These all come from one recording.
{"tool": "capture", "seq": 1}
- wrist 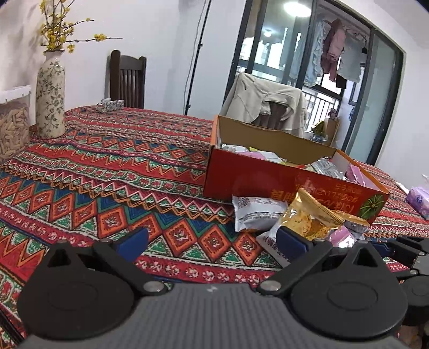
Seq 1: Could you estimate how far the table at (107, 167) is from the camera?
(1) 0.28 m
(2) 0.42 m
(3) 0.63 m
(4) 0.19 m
(1)
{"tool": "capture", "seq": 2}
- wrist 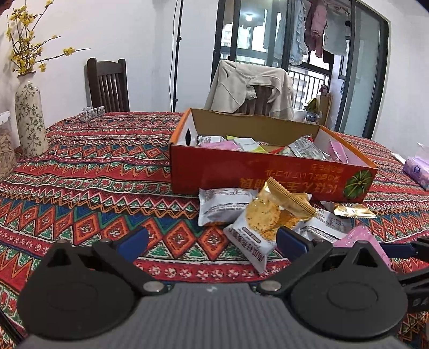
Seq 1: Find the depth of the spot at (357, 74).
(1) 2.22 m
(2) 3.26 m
(1)
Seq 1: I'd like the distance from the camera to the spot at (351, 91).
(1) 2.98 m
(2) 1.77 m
(1)
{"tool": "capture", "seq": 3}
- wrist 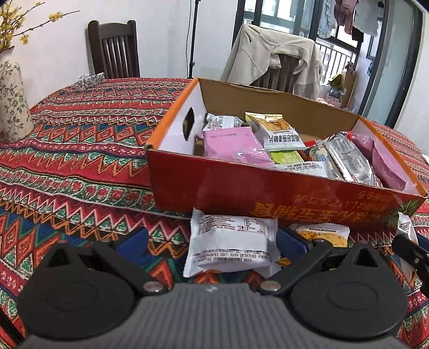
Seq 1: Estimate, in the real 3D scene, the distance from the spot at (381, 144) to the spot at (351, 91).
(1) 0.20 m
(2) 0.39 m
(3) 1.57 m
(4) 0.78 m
(3)
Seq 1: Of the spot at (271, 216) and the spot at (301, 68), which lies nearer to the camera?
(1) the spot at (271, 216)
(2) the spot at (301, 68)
(1)
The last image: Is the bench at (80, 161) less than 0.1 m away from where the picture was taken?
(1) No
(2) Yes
(1)
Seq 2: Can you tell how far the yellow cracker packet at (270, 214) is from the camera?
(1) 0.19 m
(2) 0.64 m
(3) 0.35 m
(1)
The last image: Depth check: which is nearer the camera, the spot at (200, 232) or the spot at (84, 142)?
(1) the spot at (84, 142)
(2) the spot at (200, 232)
(2)
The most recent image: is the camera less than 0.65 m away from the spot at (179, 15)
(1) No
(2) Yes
(1)
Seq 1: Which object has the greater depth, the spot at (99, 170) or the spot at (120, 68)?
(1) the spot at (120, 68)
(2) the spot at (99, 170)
(1)
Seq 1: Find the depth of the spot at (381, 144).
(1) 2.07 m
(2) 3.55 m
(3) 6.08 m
(1)
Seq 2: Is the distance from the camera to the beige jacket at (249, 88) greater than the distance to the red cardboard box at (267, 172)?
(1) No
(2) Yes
(2)
